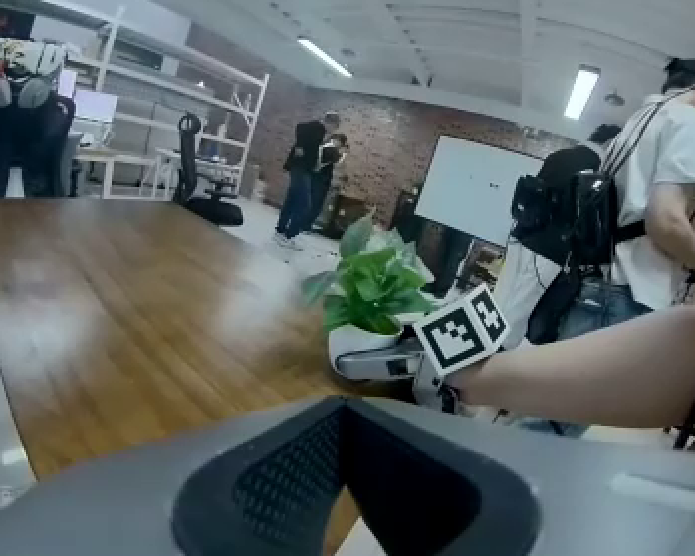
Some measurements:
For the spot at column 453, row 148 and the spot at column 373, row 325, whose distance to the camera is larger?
spot at column 453, row 148
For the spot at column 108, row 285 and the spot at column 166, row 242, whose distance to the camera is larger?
spot at column 166, row 242
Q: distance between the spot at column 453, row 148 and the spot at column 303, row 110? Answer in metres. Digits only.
3.16
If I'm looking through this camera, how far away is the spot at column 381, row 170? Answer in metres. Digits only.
4.40
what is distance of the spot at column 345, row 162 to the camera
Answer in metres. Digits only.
4.62
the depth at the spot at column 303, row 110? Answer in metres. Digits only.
4.74
